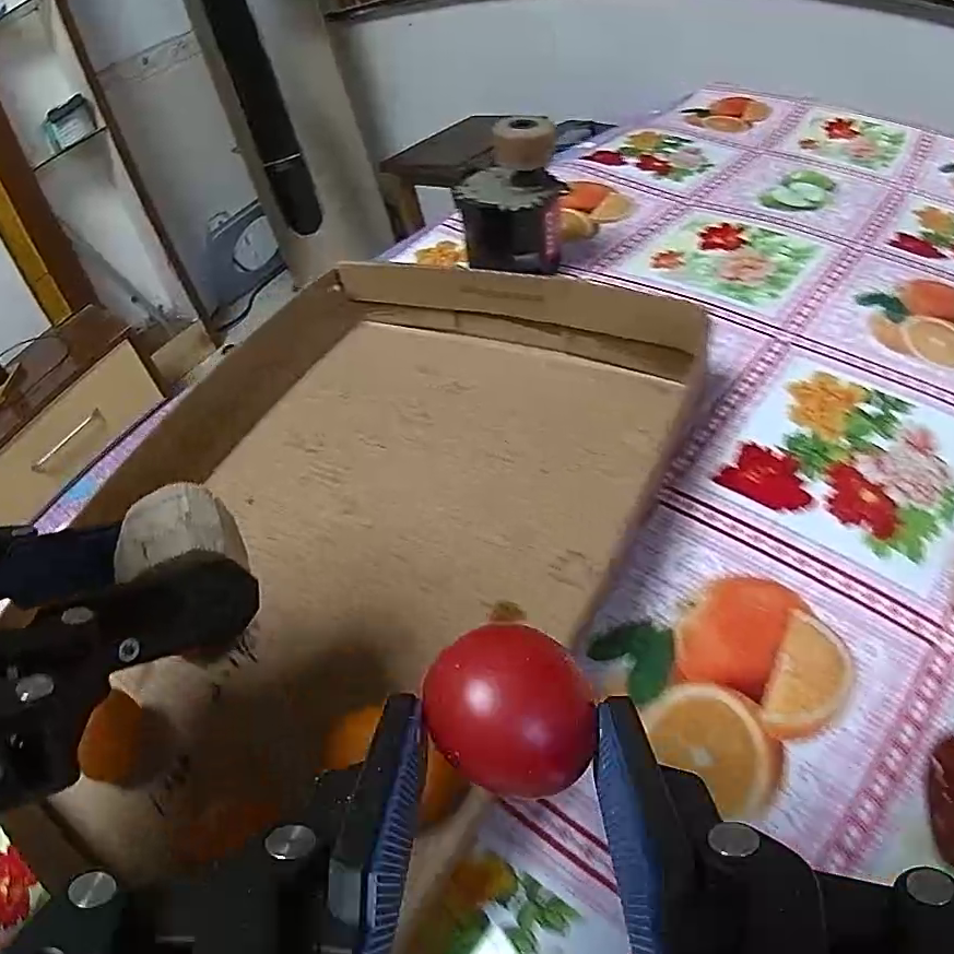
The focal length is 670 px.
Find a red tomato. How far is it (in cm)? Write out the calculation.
Position in the image: (510, 714)
Opposite edges: (449, 645), (578, 779)
Apparent span = √((578 − 449)² + (779 − 645)²) = 186 px
Real span ≈ 3.3 cm
Depth = focal length × real span ÷ apparent span = 670 × 3.3 ÷ 186 = 11.9 cm
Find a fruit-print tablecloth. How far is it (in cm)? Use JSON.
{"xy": [871, 402], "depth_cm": 25.9}
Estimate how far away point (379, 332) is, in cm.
34.5
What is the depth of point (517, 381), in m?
0.298
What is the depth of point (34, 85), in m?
1.182
